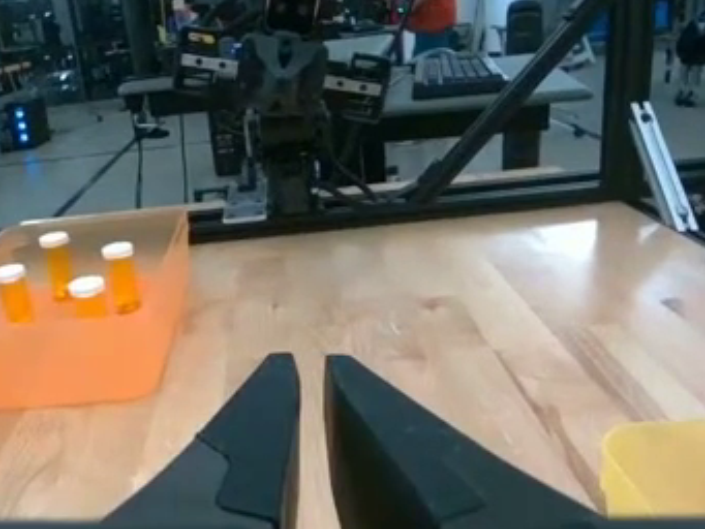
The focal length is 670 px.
Report the depth value at point column 656, row 300.
Answer: 54.4 cm.
What is the distance between the camera and point column 32, row 133?
Answer: 441.8 cm.
Does the camera see point column 100, row 147 at a greater distance than point column 660, row 331? Reply YES or NO.
Answer: YES.
Depth of point column 19, row 178 from the viewer?
Answer: 428.1 cm.
Point column 19, row 178 is how far from point column 118, row 306?
Answer: 430.0 cm.
What is the depth value of point column 118, row 306?
Answer: 55.8 cm.
what is distance between point column 660, row 331 and point column 466, row 441
Answer: 46.5 cm.
